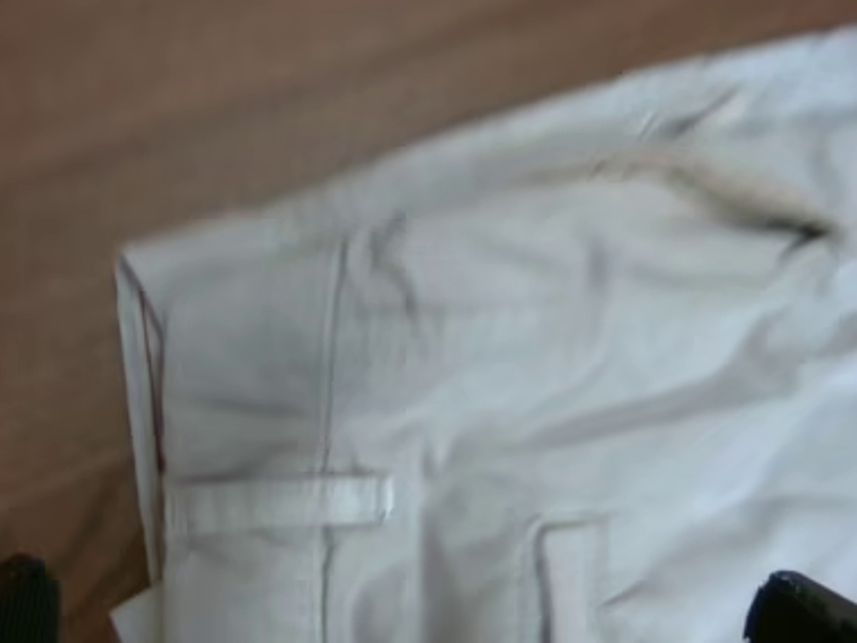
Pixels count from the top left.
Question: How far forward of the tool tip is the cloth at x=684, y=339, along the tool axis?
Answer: Approx. 14.5 centimetres.

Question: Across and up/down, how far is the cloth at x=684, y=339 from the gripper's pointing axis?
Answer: Shift 9.0 centimetres right and 3.4 centimetres down.

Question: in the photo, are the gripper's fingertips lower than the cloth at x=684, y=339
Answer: Yes.

